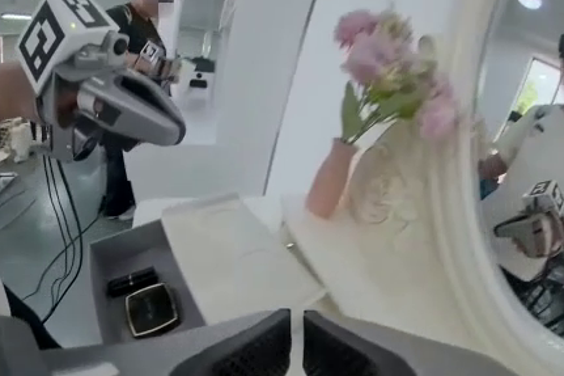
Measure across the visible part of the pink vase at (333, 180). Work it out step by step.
Real size ≈ 5.3 cm
Endpoints: (316, 173), (345, 185)
Size in the image = √((345 − 316)² + (185 − 173)²) = 31 px
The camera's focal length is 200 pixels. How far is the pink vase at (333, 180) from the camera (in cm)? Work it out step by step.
Depth = focal length × real size / size in the image = 200 × 5.3 / 31 = 34.2 cm
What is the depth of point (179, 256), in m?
0.239
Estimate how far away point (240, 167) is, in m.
0.840
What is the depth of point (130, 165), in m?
0.637
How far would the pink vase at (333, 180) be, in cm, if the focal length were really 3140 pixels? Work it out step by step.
Depth = focal length × real size / size in the image = 3140 × 5.3 / 31 = 536.8 cm
